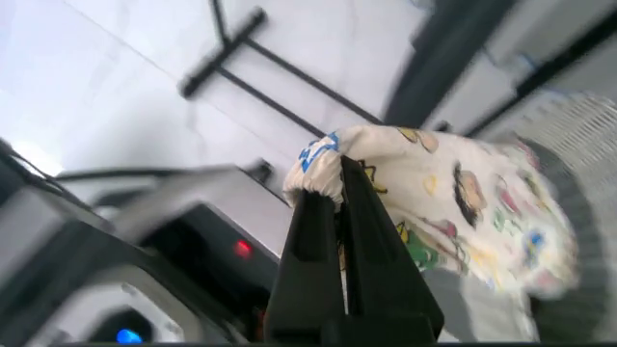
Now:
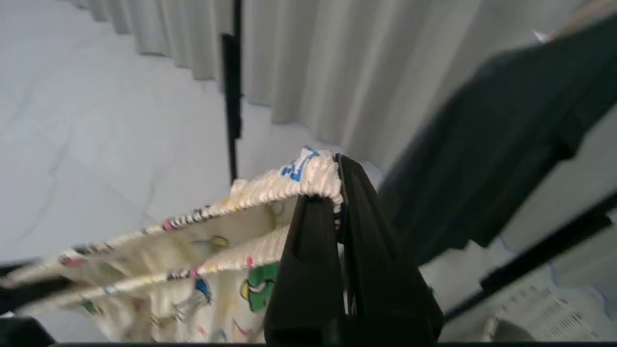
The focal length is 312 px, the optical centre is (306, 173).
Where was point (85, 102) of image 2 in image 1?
out of view
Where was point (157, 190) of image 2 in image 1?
[132, 14]
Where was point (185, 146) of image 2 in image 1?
out of view
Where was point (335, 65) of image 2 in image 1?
out of view
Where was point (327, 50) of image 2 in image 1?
out of view
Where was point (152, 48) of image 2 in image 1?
out of view
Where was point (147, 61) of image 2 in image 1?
out of view
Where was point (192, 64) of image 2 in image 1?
out of view
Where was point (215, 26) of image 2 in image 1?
out of view
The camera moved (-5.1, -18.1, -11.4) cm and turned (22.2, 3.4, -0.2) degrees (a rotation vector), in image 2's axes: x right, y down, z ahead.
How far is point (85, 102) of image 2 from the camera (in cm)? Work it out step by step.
In image 1: out of view, so can't triangulate
Depth ≈ 146.4 cm
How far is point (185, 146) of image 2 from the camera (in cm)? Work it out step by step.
In image 1: out of view, so can't triangulate
Depth ≈ 139.3 cm
